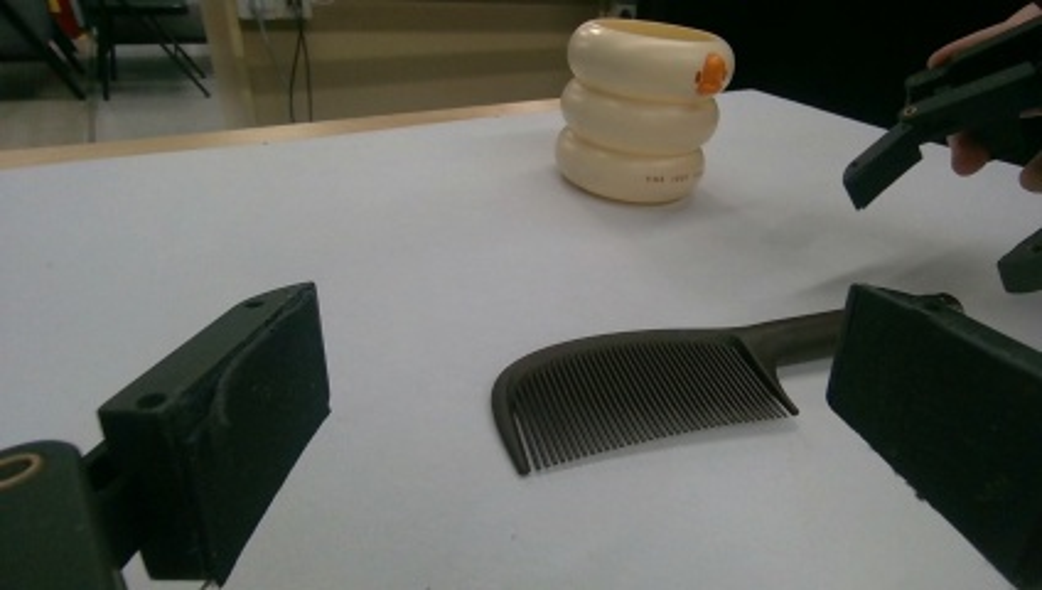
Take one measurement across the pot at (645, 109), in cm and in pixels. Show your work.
Physical size: about 9.9 cm
Edges: (560, 100), (716, 123)
Size in pixels = sqrt((716 - 560)^2 + (123 - 100)^2) = 158 px
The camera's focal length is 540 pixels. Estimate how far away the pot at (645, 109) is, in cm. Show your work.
Distance = focal length * physical size / size in pixels = 540 * 9.9 / 158 = 33.8 cm
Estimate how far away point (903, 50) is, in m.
1.055
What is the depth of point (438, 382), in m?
0.201
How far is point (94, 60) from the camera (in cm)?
302.1
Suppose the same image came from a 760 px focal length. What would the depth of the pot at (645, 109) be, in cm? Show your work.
Distance = focal length * physical size / size in pixels = 760 * 9.9 / 158 = 47.6 cm
